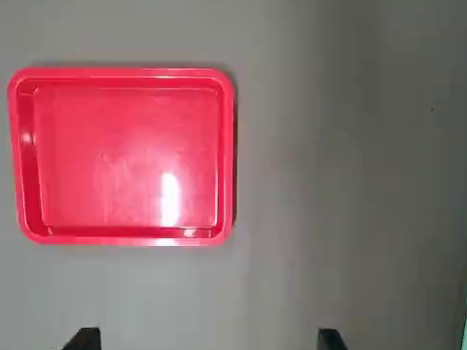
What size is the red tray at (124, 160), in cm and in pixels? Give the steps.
True span ~ 33.3 cm
Edge pixels: (13, 157), (233, 157)
Span in pixels = 233 - 13 = 220 px
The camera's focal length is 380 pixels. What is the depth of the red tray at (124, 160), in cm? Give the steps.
Depth = focal length * true span / span in pixels = 380 * 33.3 / 220 = 57.5 cm
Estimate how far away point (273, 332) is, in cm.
64.1
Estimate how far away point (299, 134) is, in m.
0.582
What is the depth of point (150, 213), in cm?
60.6
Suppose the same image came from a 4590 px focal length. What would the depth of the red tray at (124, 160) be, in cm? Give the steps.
Depth = focal length * true span / span in pixels = 4590 * 33.3 / 220 = 694.8 cm
